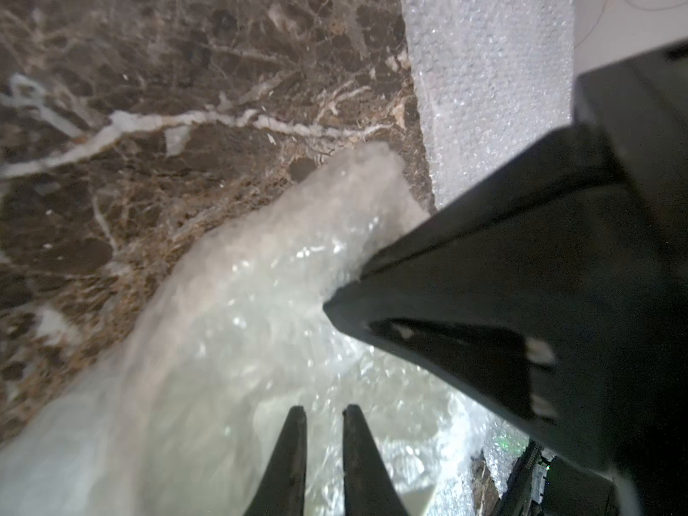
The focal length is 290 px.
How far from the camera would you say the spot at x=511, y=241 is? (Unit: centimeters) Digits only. 5.6
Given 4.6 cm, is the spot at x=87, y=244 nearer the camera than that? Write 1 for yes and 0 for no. 0
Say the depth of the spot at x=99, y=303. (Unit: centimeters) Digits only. 9.6
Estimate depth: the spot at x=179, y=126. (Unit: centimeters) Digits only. 11.0
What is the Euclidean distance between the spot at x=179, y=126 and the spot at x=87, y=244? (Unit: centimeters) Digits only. 5.3
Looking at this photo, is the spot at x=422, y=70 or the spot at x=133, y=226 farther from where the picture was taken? spot at x=422, y=70
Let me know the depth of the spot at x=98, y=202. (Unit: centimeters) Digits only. 9.5
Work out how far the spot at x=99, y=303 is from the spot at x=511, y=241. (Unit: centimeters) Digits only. 12.5
